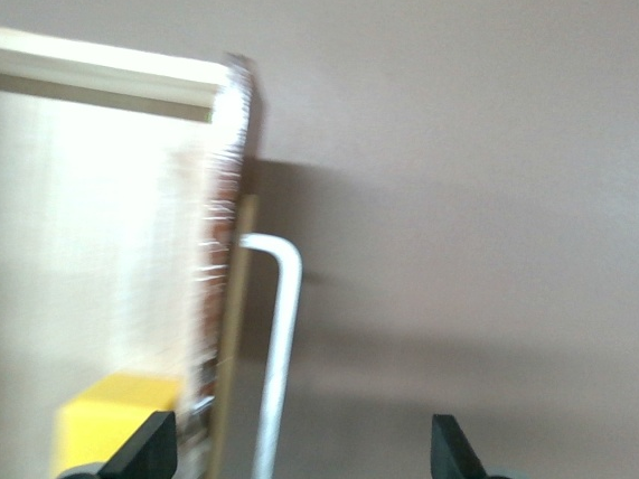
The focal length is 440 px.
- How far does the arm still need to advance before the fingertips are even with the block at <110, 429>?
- 5.6 centimetres
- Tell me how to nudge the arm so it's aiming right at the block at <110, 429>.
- left: 10.5 centimetres / down: 3.0 centimetres
